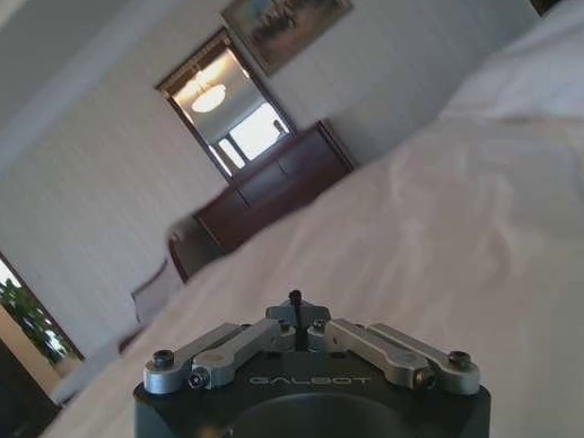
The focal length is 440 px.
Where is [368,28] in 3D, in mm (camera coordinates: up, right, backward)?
(1361, 546, -3154)

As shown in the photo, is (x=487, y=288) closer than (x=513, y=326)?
No

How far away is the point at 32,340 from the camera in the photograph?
4678 millimetres

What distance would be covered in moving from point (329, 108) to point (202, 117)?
99.7 cm

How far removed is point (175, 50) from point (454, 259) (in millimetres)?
3412

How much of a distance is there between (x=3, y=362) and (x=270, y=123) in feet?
11.850

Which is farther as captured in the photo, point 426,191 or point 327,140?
point 327,140

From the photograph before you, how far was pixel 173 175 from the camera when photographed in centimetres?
364.0

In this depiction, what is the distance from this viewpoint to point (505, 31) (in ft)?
9.911

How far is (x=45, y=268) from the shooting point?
4.042 meters

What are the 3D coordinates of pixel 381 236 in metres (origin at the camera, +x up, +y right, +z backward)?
(-0.025, 0.128, -0.646)

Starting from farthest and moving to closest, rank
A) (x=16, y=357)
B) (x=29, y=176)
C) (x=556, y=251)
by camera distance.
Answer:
(x=16, y=357) > (x=29, y=176) > (x=556, y=251)

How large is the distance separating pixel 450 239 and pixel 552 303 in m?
0.221

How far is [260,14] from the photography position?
10.607 ft

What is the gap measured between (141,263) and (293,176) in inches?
68.16

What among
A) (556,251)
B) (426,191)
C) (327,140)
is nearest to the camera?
(556,251)

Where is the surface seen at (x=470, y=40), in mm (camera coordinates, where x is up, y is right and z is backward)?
(1237, 1229, -3070)

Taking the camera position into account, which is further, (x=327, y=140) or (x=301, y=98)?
(x=301, y=98)

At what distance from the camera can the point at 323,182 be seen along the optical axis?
300.3cm

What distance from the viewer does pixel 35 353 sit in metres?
4.629

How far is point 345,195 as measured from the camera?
1.172 meters

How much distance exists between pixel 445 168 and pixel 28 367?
5.094 metres

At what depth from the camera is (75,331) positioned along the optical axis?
415.6 centimetres
